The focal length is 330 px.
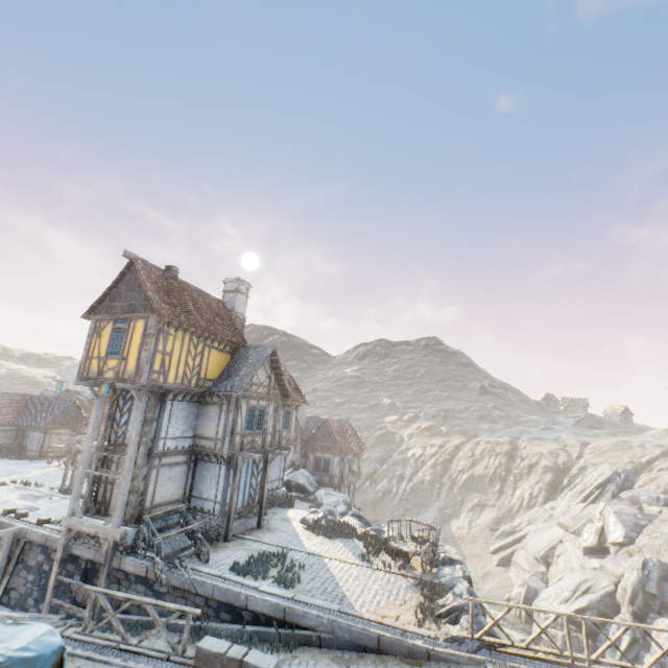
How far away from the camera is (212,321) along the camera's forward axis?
61.3 feet

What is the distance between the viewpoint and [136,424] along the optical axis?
14750mm

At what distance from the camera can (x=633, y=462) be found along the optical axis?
48906 mm

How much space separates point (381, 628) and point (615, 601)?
82.4 ft

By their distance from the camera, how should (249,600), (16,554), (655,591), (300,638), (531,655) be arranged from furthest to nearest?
(655,591) → (16,554) → (249,600) → (300,638) → (531,655)

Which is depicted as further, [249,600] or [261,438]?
[261,438]

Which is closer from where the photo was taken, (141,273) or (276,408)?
(141,273)

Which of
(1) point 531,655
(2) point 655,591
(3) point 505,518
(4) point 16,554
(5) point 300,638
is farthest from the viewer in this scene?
(3) point 505,518

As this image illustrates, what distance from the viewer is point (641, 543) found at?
25922 millimetres

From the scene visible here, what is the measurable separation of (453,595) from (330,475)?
1917 cm

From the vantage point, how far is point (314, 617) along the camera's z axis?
1067cm

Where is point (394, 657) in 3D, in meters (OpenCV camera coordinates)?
(1.75, 9.40, 9.72)

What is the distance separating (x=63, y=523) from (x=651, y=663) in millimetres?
21213

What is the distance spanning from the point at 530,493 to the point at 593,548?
18996mm

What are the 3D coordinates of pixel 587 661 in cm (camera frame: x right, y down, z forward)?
(692, 895, 913)

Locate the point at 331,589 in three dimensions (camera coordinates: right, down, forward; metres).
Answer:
(-0.10, 9.51, 12.45)

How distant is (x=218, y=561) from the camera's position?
14000mm

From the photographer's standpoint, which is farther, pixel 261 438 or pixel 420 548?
pixel 261 438

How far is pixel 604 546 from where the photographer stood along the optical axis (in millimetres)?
28359

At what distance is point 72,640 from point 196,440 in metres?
9.13

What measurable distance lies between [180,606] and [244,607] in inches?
161

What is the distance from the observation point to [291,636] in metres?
10.8

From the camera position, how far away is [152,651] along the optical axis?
840 cm
